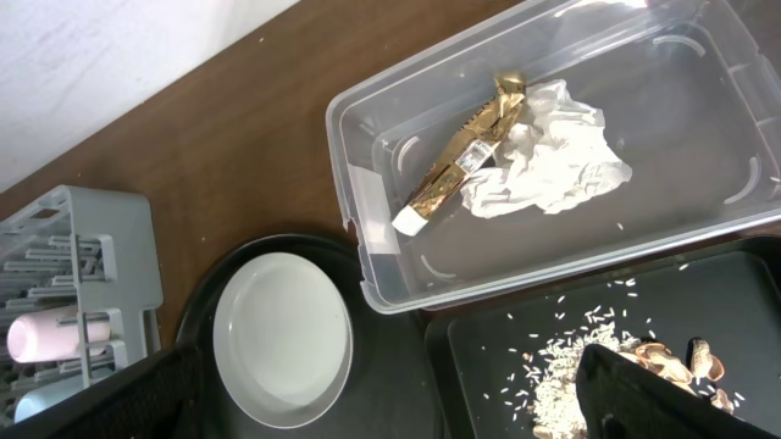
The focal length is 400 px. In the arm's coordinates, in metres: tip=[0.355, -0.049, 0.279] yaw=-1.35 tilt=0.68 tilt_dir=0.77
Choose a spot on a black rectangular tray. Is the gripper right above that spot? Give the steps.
Black rectangular tray: pixel (712, 300)
Going straight down, the gripper lands at: (512, 300)
Offset right in the picture ≈ 0.146 m
Offset up in the picture ≈ 0.004 m
Picture right, in the arm's axes = (cos(yaw), sin(yaw)) = (cos(-1.35), sin(-1.35)) = (0.219, -0.976)
Picture up, in the arm's axes = (-sin(yaw), cos(yaw)) = (0.976, 0.219)
Move = offset right × picture right + offset up × picture up = 0.146 × (0.219, -0.976) + 0.004 × (0.976, 0.219) = (0.036, -0.142) m
New position = tip + move = (0.355, -0.049) + (0.036, -0.142) = (0.391, -0.191) m
Length of the move = √(0.036² + (-0.142)²) = 0.146 m
Lined up (within 0.02 m)? 0.146 ≥ 0.02, so no
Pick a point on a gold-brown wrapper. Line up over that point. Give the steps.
Gold-brown wrapper: pixel (483, 132)
Going straight down, the gripper lands at: (512, 300)
Offset right in the picture ≈ -0.015 m
Offset up in the picture ≈ 0.147 m
Picture right, in the arm's axes = (cos(yaw), sin(yaw)) = (cos(-1.35), sin(-1.35)) = (0.219, -0.976)
Picture up, in the arm's axes = (-sin(yaw), cos(yaw)) = (0.976, 0.219)
Move = offset right × picture right + offset up × picture up = -0.015 × (0.219, -0.976) + 0.147 × (0.976, 0.219) = (0.140, 0.047) m
New position = tip + move = (0.355, -0.049) + (0.140, 0.047) = (0.495, -0.002) m
Length of the move = √(0.140² + 0.047²) = 0.148 m
Lined up before moving (within 0.02 m)? 0.148 ≥ 0.02, so no
